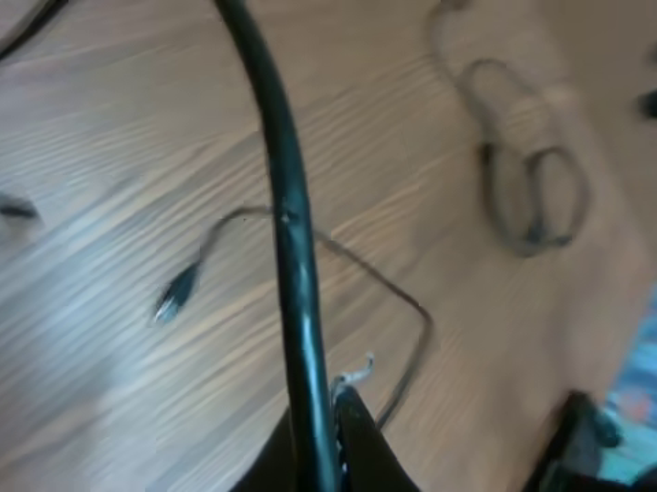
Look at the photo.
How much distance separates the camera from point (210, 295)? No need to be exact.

14 inches

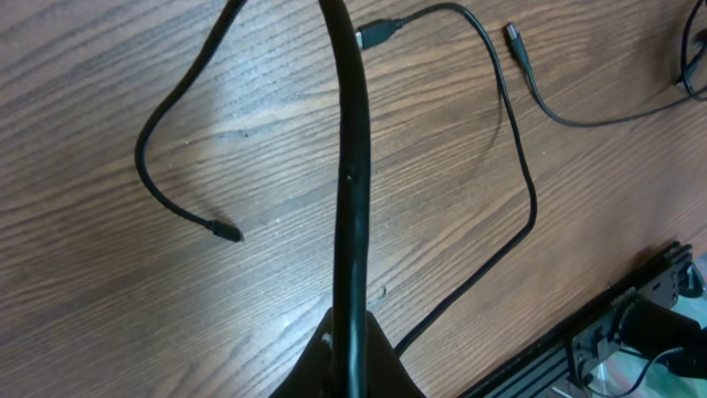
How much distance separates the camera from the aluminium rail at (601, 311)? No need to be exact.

18 inches

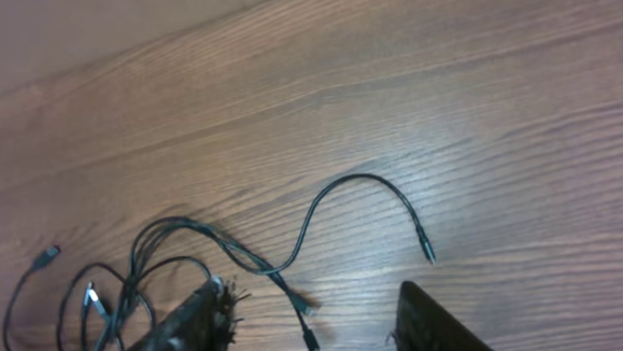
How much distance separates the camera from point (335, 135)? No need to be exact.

17 inches

